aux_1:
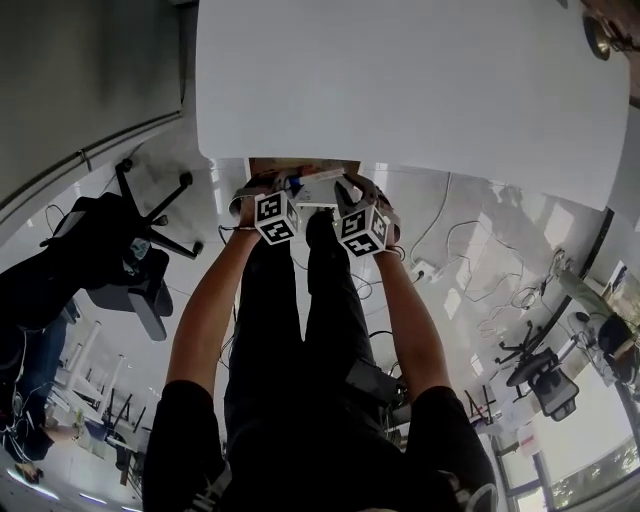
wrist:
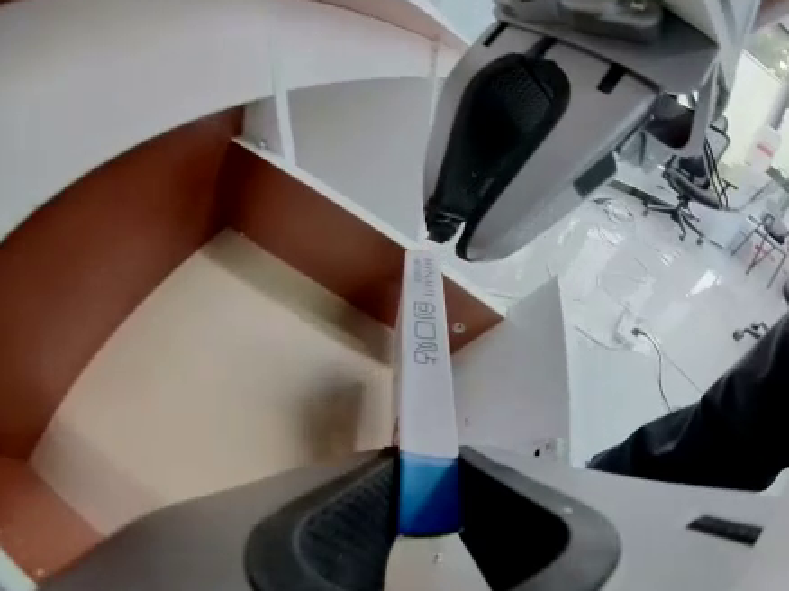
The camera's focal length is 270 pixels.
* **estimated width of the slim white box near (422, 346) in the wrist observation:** 2.2 centimetres
